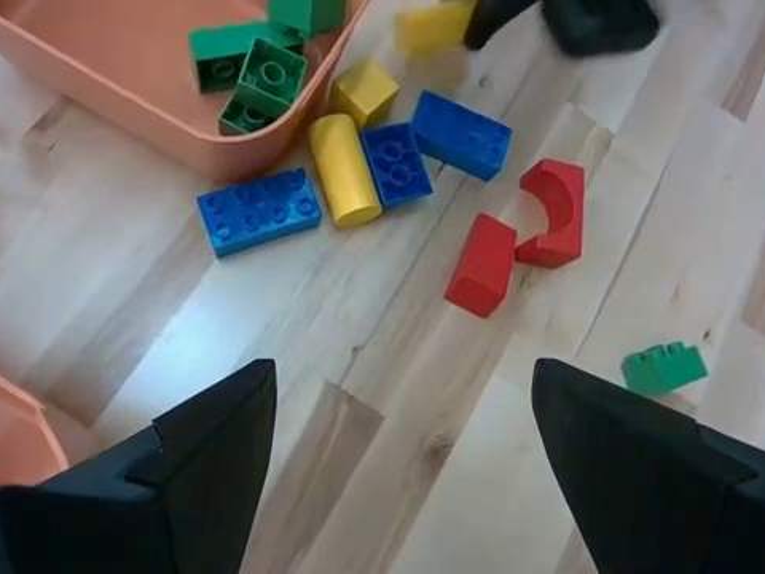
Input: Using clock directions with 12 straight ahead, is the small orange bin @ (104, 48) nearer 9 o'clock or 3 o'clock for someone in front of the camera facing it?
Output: 3 o'clock
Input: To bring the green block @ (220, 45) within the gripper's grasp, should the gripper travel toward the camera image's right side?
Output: no
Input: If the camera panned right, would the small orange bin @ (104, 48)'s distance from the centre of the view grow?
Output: yes
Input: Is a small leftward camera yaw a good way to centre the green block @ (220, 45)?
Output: yes
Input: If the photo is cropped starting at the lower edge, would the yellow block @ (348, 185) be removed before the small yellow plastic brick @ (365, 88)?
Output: yes
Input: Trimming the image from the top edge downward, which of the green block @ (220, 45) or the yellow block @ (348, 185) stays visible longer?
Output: the yellow block
